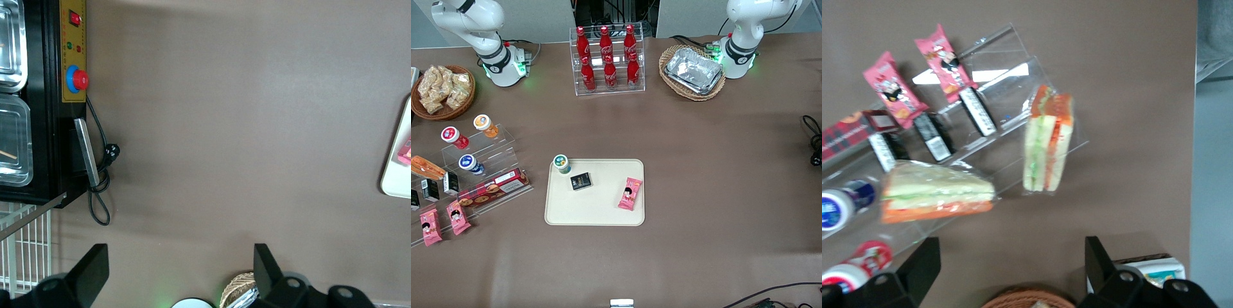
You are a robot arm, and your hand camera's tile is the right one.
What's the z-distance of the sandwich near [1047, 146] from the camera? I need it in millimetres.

278 mm

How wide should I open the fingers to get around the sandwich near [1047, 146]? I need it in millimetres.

51 mm

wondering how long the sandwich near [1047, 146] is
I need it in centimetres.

14.1 cm

